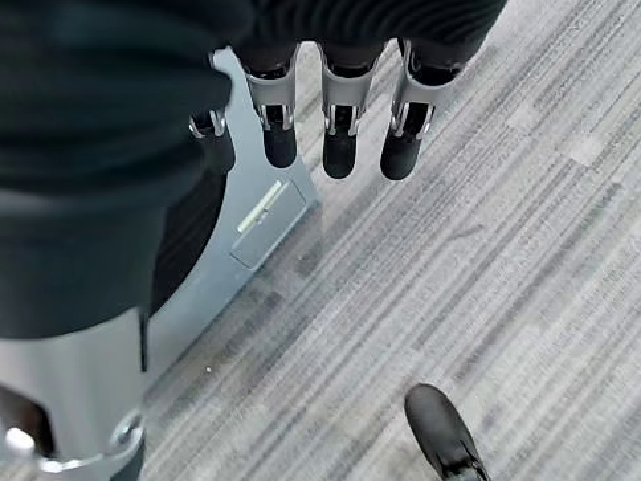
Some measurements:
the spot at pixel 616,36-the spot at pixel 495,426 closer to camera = The spot at pixel 495,426
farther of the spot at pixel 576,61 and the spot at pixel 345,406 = The spot at pixel 576,61
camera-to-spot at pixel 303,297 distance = 0.631 m
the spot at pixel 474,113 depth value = 0.681 m
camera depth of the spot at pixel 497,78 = 0.693 m
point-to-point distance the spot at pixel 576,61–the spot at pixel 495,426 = 0.563 m
